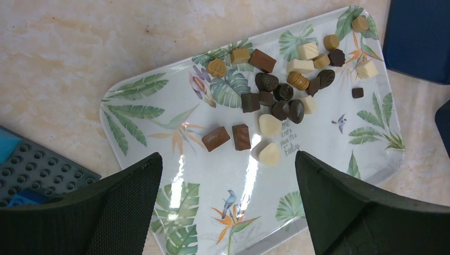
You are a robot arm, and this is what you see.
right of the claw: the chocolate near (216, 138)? No.
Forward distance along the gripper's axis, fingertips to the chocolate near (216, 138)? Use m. 0.108
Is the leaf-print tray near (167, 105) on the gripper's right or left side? left
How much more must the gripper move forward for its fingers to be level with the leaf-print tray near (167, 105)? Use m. 0.140
